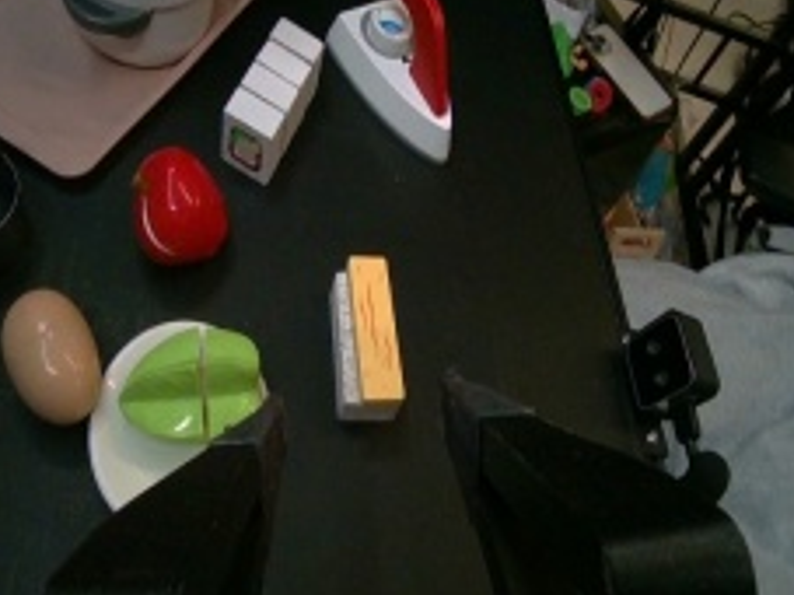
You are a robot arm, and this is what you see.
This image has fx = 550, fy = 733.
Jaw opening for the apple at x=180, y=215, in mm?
Probably around 56 millimetres.
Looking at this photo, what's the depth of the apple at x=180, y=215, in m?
The depth is 0.337 metres.
